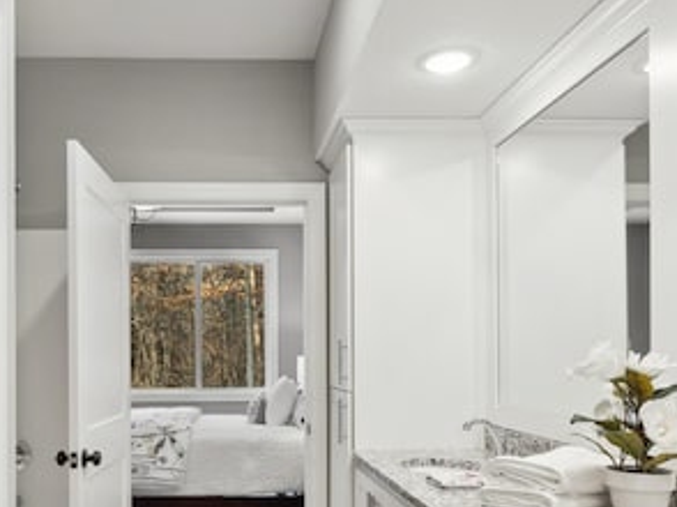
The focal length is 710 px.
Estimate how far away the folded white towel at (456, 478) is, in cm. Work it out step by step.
Opposite edges: (425, 477), (483, 480)
True span ~ 17.6 cm
Apparent span = sqrt((483 - 425)**2 + (480 - 477)**2) = 58 px
Distance = focal length * true span / apparent span = 710 * 17.6 / 58 = 215.4 cm
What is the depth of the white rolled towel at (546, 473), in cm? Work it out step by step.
Opposite edges: (484, 469), (607, 469)
True span ~ 28.7 cm
Apparent span = 607 - 484 = 123 px
Distance = focal length * true span / apparent span = 710 * 28.7 / 123 = 165.7 cm
